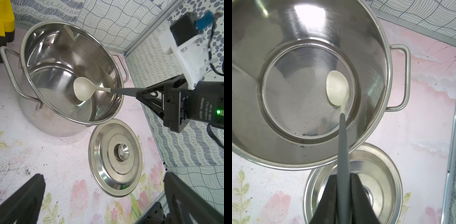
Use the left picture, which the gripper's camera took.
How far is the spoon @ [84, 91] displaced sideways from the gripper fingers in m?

Left by 0.066 metres

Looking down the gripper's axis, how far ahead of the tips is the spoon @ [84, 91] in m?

0.349 metres

